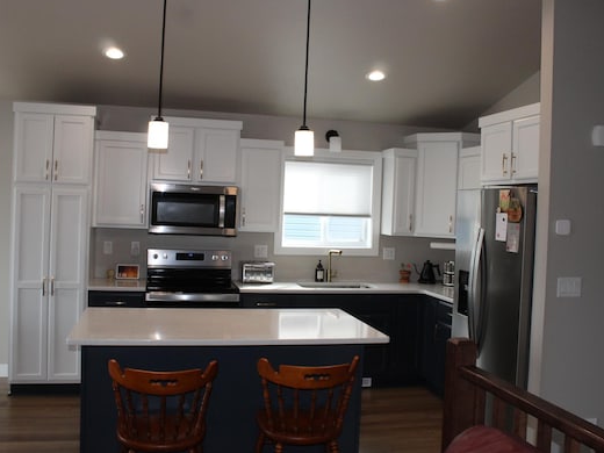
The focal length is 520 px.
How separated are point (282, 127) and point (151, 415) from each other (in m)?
3.22

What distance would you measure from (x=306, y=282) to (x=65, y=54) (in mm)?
2783

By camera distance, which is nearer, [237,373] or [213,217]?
[237,373]

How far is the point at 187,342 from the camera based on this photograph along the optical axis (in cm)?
243

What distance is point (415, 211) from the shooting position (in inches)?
195

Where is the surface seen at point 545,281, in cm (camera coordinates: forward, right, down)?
(301, 139, 31)

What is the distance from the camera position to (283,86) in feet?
14.6

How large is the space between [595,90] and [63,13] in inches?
133

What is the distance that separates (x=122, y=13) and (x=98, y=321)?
2061 millimetres

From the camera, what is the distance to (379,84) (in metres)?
4.49

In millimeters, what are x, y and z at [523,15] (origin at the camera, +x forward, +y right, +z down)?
(3561, 1502, -1432)

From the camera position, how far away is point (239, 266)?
4980 mm

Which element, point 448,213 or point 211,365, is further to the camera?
point 448,213

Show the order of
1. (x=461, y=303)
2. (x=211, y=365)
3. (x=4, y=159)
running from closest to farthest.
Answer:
(x=211, y=365)
(x=461, y=303)
(x=4, y=159)

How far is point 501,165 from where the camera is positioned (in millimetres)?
3896

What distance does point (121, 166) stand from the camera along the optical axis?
4.47m

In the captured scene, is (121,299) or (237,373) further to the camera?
(121,299)

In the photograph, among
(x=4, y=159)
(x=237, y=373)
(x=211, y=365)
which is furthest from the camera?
(x=4, y=159)

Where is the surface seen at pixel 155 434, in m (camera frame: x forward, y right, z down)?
(2.20, -0.62, 0.87)

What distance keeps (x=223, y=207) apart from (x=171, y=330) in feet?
6.69

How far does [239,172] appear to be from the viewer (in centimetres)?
466

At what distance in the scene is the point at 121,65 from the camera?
4.08 metres

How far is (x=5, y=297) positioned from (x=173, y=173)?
1.88 metres
